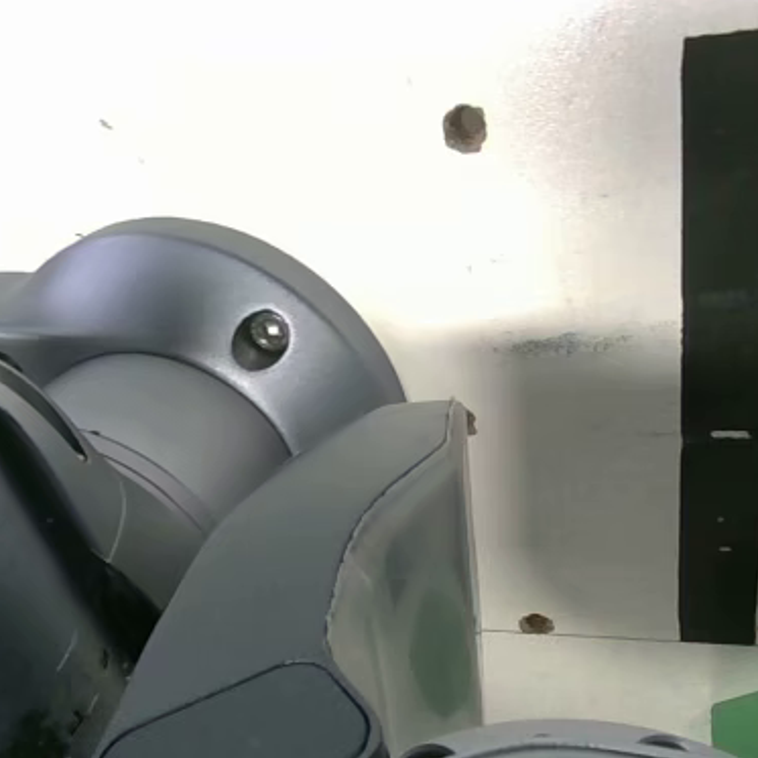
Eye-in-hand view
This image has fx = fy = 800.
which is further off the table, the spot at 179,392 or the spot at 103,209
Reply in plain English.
It's the spot at 179,392.
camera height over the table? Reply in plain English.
It's 0.160 metres up.
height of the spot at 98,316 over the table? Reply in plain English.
It's 0.021 metres up.
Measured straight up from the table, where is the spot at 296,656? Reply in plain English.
Its height is 0.114 metres.
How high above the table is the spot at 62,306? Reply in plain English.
It's 0.020 metres up.
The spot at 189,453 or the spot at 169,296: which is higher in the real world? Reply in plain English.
It's the spot at 189,453.
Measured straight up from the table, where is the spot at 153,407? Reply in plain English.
Its height is 0.037 metres.
